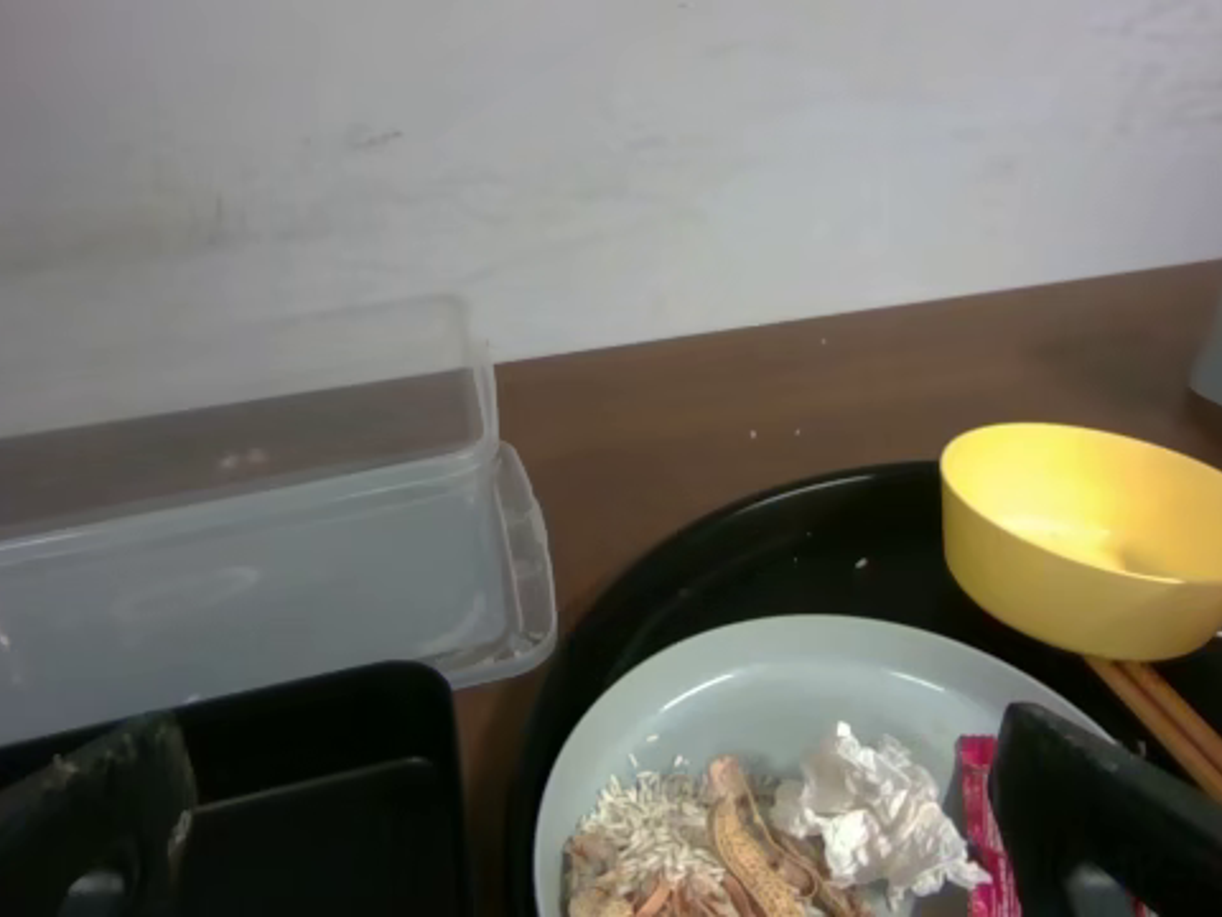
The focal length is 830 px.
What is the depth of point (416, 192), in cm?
55.9
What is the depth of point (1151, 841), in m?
0.069
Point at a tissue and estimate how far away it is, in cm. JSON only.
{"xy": [877, 790], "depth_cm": 27.0}
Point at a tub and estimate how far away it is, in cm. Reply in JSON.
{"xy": [166, 546], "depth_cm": 28.5}
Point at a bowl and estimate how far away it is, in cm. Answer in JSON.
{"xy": [1106, 538], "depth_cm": 35.8}
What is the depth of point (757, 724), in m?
0.300
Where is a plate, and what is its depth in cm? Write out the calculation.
Position in the image: (800, 689)
Edges: (540, 800), (1001, 661)
Span in pixels = √((1001 − 540)² + (800 − 661)²) = 481 px
Physical span ≈ 17.4 cm
Depth = focal length × physical span ÷ span in pixels = 830 × 17.4 ÷ 481 = 30.0 cm
